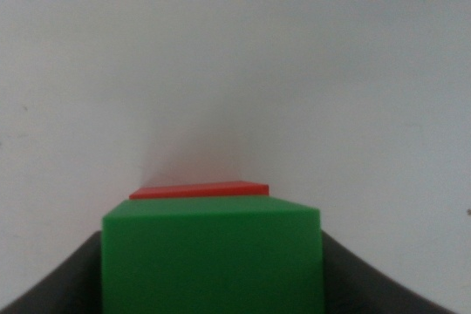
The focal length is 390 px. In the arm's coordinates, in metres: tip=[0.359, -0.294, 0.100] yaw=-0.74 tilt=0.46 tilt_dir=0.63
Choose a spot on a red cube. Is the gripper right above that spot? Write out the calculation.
Red cube: pixel (201, 189)
Spot straight below the gripper: (212, 253)
Gap right in the picture ≈ 0.003 m
Gap up in the picture ≈ 0.019 m
Picture right, in the arm's axes = (cos(yaw), sin(yaw)) = (cos(-0.74), sin(-0.74)) = (0.738, -0.674)
Picture up, in the arm's axes = (-sin(yaw), cos(yaw)) = (0.674, 0.738)
Move = gap right × picture right + gap up × picture up = 0.003 × (0.738, -0.674) + 0.019 × (0.674, 0.738) = (0.015, 0.012) m
Goal = tip + move = (0.359, -0.294) + (0.015, 0.012) = (0.374, -0.282) m
Distance to move = √(0.015² + 0.012²) = 0.019 m
Lined up (within 0.02 m)? 0.019 < 0.02, so yes
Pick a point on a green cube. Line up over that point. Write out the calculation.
Green cube: pixel (212, 261)
Spot straight below the gripper: (212, 253)
Gap right in the picture ≈ -0.003 m
Gap up in the picture ≈ 0.003 m
Picture right, in the arm's axes = (cos(yaw), sin(yaw)) = (cos(-0.74), sin(-0.74)) = (0.738, -0.674)
Picture up, in the arm's axes = (-sin(yaw), cos(yaw)) = (0.674, 0.738)
Move = gap right × picture right + gap up × picture up = -0.003 × (0.738, -0.674) + 0.003 × (0.674, 0.738) = (0.000, 0.004) m
Goal = tip + move = (0.359, -0.294) + (0.000, 0.004) = (0.359, -0.290) m
Distance to move = √(0.000² + 0.004²) = 0.004 m
Lined up before the move (within 0.02 m)? 0.004 < 0.02, so yes
